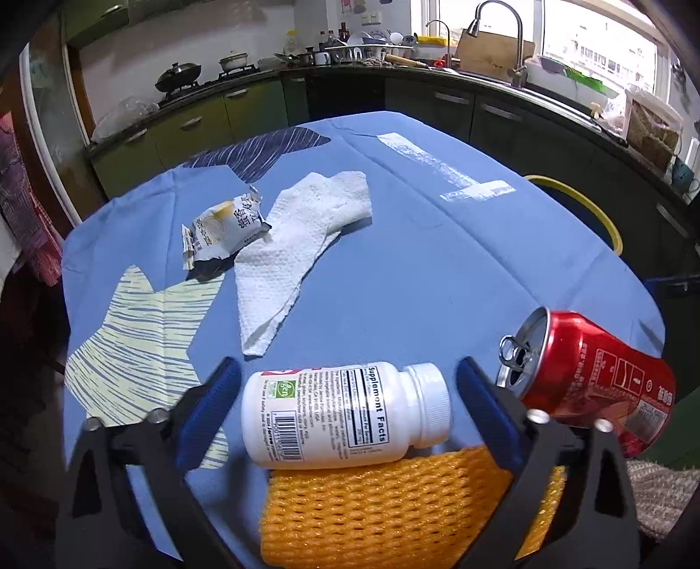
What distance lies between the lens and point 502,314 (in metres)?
0.163

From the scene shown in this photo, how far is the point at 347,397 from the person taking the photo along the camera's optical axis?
92 millimetres

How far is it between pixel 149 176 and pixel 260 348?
5.296 ft

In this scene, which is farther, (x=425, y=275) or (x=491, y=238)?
(x=491, y=238)

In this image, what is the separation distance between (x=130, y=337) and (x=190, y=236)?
101mm

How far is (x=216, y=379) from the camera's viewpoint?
89 mm

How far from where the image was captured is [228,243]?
19.6 cm

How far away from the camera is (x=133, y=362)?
150mm

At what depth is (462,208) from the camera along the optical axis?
0.242 metres

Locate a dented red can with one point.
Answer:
(591, 385)

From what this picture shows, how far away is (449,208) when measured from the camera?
0.244m

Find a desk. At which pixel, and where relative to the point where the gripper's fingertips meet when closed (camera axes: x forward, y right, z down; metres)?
(438, 272), offset (0.060, 0.067, -0.045)

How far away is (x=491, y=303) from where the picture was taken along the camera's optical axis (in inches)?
6.68

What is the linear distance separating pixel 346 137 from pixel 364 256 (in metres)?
0.256

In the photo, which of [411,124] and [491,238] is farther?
[411,124]

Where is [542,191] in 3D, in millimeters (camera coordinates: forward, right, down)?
(274, 260, -126)

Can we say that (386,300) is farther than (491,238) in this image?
No

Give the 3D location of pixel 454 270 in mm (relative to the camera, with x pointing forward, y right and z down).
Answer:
(191, 81, -12)

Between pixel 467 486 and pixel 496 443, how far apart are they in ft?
0.115

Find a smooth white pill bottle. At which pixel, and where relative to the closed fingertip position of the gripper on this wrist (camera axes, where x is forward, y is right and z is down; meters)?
(341, 416), offset (-0.042, -0.002, 0.012)
